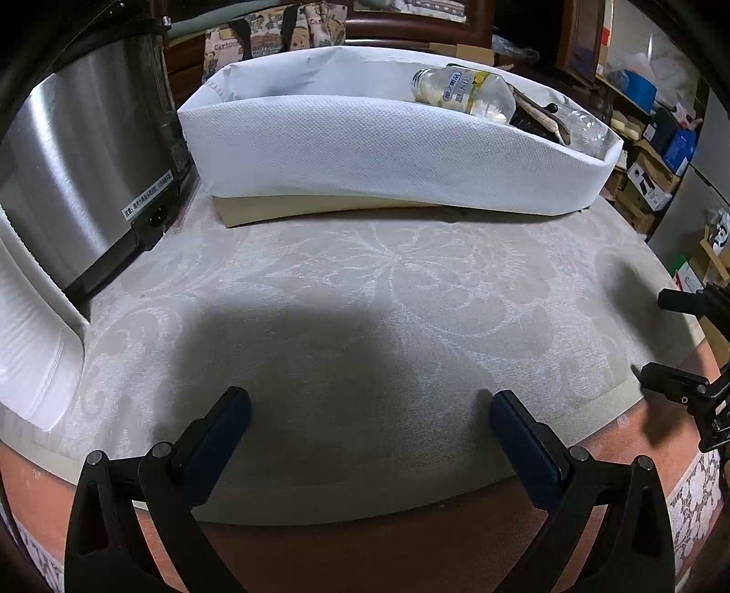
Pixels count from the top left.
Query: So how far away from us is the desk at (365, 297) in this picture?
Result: about 142mm
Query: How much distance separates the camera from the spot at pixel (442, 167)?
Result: about 129mm
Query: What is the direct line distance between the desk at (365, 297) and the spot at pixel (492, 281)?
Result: about 74mm
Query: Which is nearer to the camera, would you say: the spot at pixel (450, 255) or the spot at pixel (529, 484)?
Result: the spot at pixel (529, 484)
